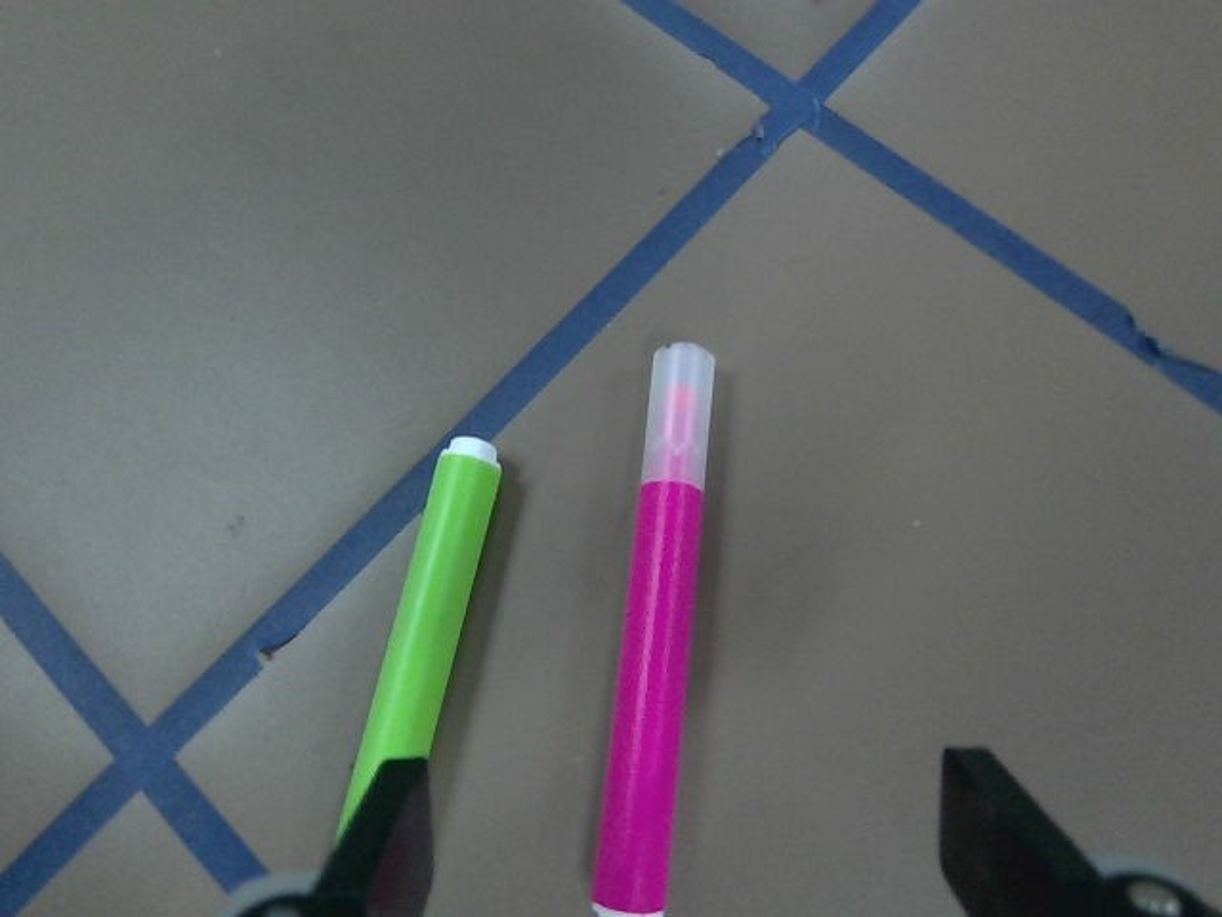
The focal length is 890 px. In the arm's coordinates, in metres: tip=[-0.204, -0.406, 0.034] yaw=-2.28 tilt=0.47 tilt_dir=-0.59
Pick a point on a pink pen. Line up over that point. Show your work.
Pink pen: pixel (657, 709)
Going straight down, the gripper lands at: (681, 780)
Offset right in the image: about -0.005 m
Offset up in the image: about 0.015 m
Image right, in the arm's axes = (cos(yaw), sin(yaw)) = (cos(-2.28), sin(-2.28)) = (-0.651, -0.759)
Image up, in the arm's axes = (-sin(yaw), cos(yaw)) = (0.759, -0.651)
Move = offset right * image right + offset up * image up = -0.005 * (-0.651, -0.759) + 0.015 * (0.759, -0.651) = (0.015, -0.006) m
New position = tip + move = (-0.204, -0.406) + (0.015, -0.006) = (-0.189, -0.412) m
Distance to move = sqrt(0.015^2 + (-0.006)^2) = 0.016 m
Lined up before moving (within 0.02 m)? 0.016 < 0.02, so yes
